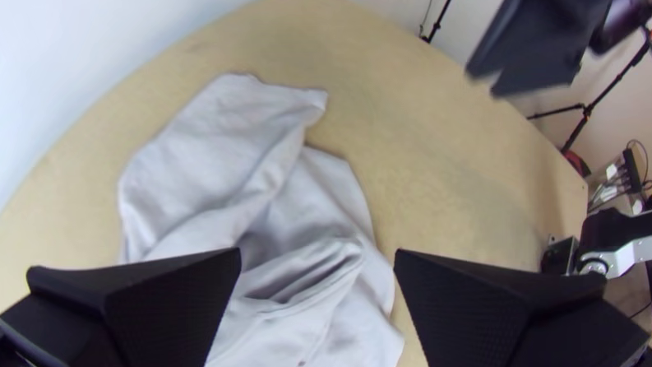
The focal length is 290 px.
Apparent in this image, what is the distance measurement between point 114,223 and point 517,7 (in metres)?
0.39

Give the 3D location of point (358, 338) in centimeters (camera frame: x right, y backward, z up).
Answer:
(3.0, -22.7, -13.9)

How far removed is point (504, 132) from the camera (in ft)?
1.32

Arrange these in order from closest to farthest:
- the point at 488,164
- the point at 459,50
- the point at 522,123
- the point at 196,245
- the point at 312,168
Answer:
1. the point at 196,245
2. the point at 312,168
3. the point at 488,164
4. the point at 522,123
5. the point at 459,50

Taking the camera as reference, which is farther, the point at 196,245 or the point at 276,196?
the point at 276,196

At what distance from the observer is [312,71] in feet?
1.25

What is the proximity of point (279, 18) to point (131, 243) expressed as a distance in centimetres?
41.8

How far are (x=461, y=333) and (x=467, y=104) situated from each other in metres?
0.43

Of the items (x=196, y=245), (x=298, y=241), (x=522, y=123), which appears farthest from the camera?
(x=522, y=123)

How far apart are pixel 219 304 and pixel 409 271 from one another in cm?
6.8

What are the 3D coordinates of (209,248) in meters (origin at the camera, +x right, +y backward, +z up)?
(-0.097, -0.220, -0.055)

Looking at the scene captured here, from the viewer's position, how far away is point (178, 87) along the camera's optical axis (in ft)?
1.10

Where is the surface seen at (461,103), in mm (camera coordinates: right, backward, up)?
(220, -410, 129)

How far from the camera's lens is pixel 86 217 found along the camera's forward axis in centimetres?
24.1

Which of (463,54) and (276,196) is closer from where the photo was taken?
(276,196)

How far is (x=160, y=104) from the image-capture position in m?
0.32

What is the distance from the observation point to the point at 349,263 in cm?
21.7

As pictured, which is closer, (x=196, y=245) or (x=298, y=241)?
(x=196, y=245)

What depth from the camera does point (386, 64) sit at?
417 mm

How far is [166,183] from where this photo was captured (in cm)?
25.5

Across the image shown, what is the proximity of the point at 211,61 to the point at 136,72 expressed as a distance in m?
0.12

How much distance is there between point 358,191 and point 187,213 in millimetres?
172

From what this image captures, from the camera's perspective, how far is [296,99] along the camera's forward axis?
1.153 feet
